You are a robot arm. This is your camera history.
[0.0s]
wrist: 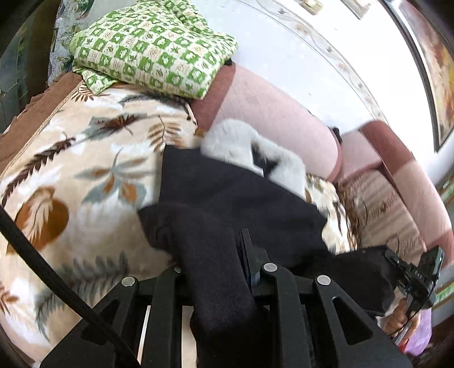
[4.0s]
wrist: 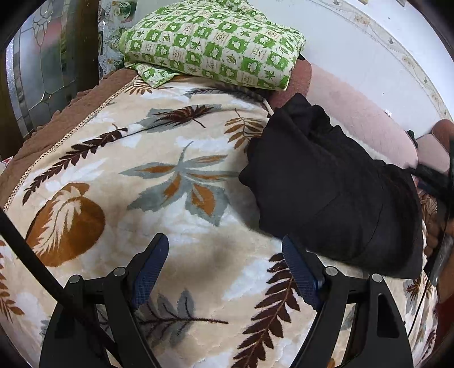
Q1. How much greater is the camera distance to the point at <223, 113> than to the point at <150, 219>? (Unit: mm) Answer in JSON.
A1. {"answer_mm": 183}

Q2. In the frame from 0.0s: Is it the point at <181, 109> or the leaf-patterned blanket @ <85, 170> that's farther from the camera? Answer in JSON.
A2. {"answer": "point at <181, 109>"}

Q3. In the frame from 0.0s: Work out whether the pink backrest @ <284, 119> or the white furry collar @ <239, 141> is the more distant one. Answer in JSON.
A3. {"answer": "pink backrest"}

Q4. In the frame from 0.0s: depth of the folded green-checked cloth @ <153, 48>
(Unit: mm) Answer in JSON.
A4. {"answer_mm": 320}

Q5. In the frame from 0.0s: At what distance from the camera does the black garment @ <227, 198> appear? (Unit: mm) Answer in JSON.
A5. {"answer_mm": 306}

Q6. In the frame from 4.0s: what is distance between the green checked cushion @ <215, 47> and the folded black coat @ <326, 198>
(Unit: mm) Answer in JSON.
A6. {"answer_mm": 386}

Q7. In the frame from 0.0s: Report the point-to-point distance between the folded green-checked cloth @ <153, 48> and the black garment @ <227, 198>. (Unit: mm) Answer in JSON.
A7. {"answer_mm": 435}

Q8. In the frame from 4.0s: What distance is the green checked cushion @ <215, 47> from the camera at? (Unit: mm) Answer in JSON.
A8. {"answer_mm": 304}

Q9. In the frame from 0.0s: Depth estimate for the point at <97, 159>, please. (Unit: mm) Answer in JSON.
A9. {"answer_mm": 286}

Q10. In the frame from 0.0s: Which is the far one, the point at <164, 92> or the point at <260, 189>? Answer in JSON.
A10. {"answer": "point at <164, 92>"}

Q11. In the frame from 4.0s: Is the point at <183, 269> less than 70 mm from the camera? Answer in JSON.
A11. {"answer": false}

